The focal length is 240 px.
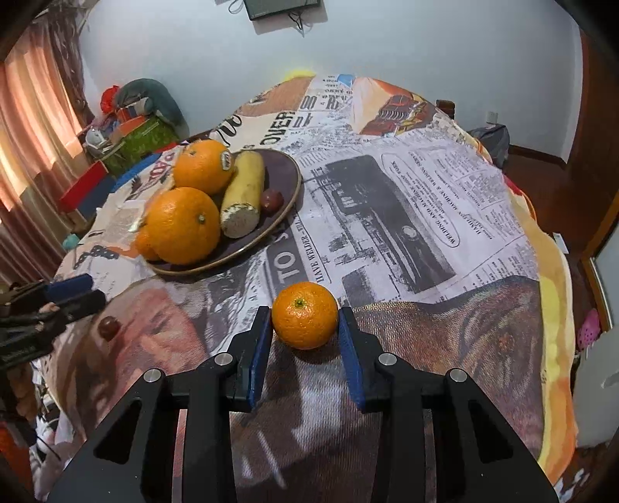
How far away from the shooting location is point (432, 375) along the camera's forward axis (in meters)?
0.07

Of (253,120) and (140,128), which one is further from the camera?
(140,128)

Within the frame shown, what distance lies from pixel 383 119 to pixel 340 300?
13.68 inches

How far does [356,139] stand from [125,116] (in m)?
1.70

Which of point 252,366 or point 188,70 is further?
point 188,70

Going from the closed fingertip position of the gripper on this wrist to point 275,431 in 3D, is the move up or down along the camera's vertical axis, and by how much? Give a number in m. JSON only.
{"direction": "down", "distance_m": 0.057}

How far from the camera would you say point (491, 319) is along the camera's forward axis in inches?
4.96

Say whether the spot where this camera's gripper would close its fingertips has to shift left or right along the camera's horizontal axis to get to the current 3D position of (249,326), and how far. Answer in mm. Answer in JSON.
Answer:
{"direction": "left", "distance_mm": 35}

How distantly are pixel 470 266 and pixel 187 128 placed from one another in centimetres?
188.8

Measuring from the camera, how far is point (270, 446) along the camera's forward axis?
3.82 inches

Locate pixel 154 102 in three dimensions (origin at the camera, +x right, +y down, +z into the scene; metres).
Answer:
(-1.003, -1.046, 1.144)

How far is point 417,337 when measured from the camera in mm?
129

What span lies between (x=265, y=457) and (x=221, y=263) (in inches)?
5.88

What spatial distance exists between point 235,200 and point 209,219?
0.091ft

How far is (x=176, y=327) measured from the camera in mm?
159

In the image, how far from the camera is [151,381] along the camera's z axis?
0.192 feet

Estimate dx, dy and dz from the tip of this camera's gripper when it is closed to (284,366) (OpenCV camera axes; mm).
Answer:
(-11, 26, -3)

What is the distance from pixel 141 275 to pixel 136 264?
2.2 cm

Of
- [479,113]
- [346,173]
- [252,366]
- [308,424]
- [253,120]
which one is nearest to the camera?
[252,366]

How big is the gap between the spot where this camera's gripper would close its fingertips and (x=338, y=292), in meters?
0.04

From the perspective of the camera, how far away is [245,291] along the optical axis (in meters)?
0.17

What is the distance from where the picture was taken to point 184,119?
54.65 inches

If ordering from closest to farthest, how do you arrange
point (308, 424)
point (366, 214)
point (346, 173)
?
point (308, 424) → point (366, 214) → point (346, 173)

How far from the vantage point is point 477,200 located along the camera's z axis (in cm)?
19.3

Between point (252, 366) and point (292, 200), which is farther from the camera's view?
point (292, 200)

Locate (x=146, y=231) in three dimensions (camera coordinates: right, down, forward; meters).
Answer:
(-0.147, -0.024, 0.192)

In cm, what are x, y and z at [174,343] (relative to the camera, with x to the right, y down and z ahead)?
(-9.3, 6.3, 14.9)
